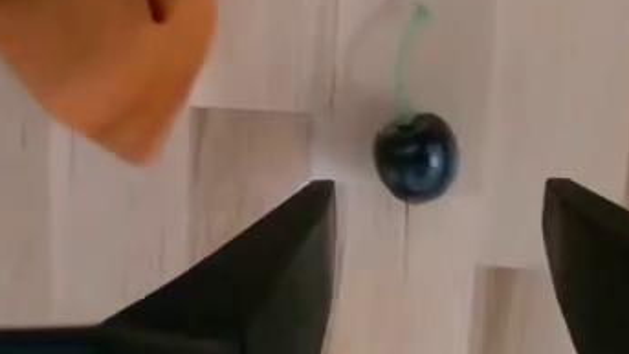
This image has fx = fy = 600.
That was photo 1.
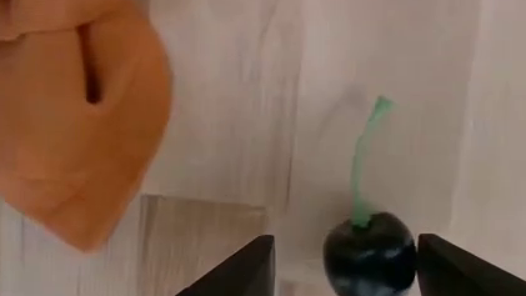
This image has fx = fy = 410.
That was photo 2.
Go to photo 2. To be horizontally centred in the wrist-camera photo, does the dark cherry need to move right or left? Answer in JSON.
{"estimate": "left"}
